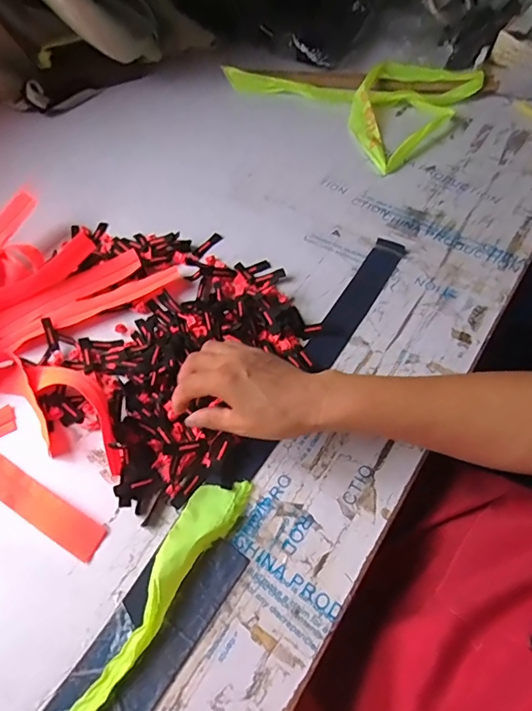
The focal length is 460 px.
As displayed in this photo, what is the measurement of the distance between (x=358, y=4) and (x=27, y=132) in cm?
58.7

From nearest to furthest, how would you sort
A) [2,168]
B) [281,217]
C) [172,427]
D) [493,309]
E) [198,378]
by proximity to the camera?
[198,378]
[172,427]
[493,309]
[281,217]
[2,168]

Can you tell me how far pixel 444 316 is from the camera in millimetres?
529

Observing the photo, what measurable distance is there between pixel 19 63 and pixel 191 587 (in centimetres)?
82.9

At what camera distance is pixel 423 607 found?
1.353 ft

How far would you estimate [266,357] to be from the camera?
41.0cm

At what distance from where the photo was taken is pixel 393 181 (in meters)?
0.64

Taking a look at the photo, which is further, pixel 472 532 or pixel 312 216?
pixel 312 216

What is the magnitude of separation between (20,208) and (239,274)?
0.992 ft

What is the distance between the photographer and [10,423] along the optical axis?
50.7 cm

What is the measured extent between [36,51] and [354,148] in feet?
1.87

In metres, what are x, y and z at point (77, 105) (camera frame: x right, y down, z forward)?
(-0.319, -0.422, 0.789)

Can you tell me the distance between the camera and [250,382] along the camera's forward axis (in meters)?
0.38

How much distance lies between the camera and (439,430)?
368mm

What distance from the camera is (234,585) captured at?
407 mm

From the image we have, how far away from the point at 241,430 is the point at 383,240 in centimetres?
33.1

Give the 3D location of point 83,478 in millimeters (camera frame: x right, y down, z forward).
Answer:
(-184, 124, 467)

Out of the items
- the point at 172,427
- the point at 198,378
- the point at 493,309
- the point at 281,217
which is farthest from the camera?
the point at 281,217

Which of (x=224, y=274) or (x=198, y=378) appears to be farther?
(x=224, y=274)

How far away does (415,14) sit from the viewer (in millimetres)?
771

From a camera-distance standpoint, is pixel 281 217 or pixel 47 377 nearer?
pixel 47 377

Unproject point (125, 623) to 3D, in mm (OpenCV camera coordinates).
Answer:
(-121, 232, 399)

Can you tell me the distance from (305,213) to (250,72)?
31.3 centimetres
